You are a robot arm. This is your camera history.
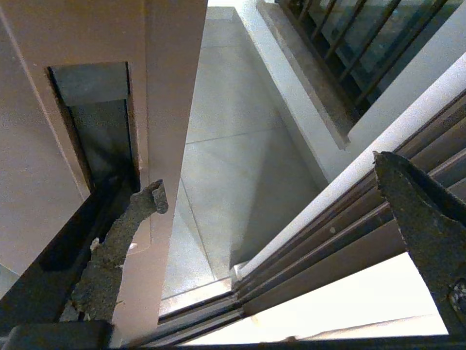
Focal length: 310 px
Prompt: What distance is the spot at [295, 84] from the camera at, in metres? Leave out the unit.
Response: 1.36

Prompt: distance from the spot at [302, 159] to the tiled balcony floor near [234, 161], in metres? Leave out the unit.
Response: 0.32

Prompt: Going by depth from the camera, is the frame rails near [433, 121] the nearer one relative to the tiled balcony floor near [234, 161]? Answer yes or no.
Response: Yes

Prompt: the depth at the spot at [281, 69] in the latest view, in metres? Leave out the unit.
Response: 1.44

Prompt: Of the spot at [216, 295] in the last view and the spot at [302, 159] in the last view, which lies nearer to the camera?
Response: spot at [216, 295] in the last view

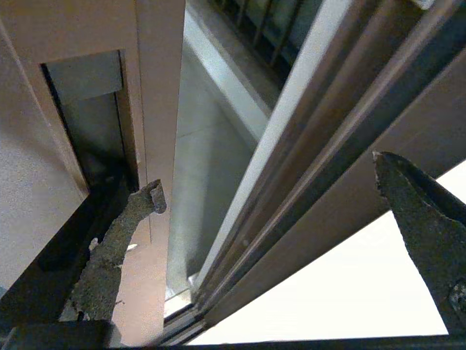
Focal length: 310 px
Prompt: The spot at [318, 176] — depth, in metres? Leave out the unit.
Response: 0.32

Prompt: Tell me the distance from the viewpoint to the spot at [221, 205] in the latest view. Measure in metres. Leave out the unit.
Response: 1.23

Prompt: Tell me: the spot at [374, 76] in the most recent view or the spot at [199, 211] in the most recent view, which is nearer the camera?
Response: spot at [374, 76] in the most recent view

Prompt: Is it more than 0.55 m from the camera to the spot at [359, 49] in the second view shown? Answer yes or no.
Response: No

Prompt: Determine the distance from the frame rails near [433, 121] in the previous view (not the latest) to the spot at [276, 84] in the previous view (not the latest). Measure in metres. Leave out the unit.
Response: 1.20

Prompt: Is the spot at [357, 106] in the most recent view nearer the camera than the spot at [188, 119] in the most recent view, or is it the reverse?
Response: spot at [357, 106] in the most recent view

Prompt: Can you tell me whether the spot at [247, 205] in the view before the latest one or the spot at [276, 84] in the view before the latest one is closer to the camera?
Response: spot at [247, 205] in the view before the latest one

